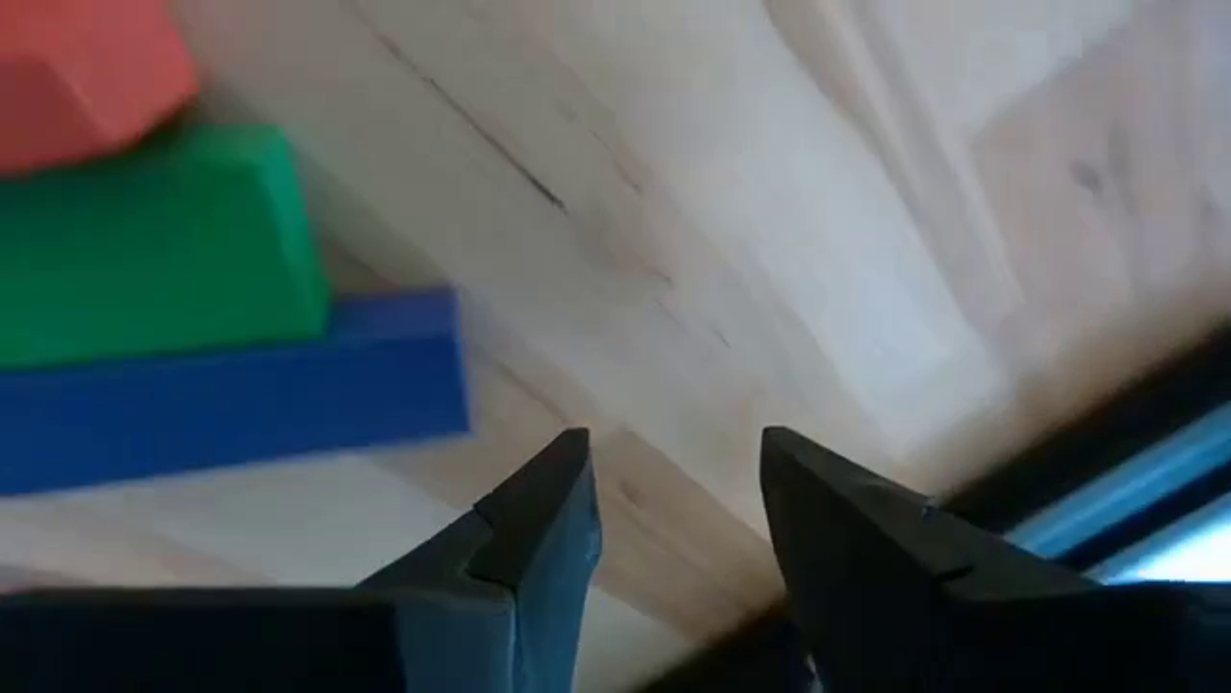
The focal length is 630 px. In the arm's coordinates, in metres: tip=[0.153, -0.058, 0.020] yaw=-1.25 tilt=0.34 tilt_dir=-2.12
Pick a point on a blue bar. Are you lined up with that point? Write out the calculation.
Blue bar: pixel (231, 405)
Spot straight below the gripper: (645, 359)
Error right in the image ≈ -0.071 m
Error up in the image ≈ 0.016 m, after correcting for the viewing angle (in raw pixels, the point is below the landing spot)
Image right, in the arm's axes = (cos(yaw), sin(yaw)) = (cos(-1.25), sin(-1.25)) = (0.315, -0.949)
Image up, in the arm's axes = (-sin(yaw), cos(yaw)) = (0.949, 0.315)
Move = error right * image right + error up * image up = -0.071 * (0.315, -0.949) + 0.016 * (0.949, 0.315) = (-0.007, 0.072) m
New position = tip + move = (0.153, -0.058) + (-0.007, 0.072) = (0.146, 0.014) m
Length of the move = sqrt((-0.007)^2 + 0.072^2) = 0.072 m
Lined up (within 0.02 m)? 0.072 >= 0.02, so no
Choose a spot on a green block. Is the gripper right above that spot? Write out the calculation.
Green block: pixel (156, 241)
Spot straight below the gripper: (645, 359)
Error right in the image ≈ -0.070 m
Error up in the image ≈ 0.043 m
Image right, in the arm's axes = (cos(yaw), sin(yaw)) = (cos(-1.25), sin(-1.25)) = (0.315, -0.949)
Image up, in the arm's axes = (-sin(yaw), cos(yaw)) = (0.949, 0.315)
Move = error right * image right + error up * image up = -0.070 * (0.315, -0.949) + 0.043 * (0.949, 0.315) = (0.019, 0.080) m
New position = tip + move = (0.153, -0.058) + (0.019, 0.080) = (0.172, 0.022) m
Length of the move = sqrt(0.019^2 + 0.080^2) = 0.082 m
Lined up (within 0.02 m)? 0.082 >= 0.02, so no
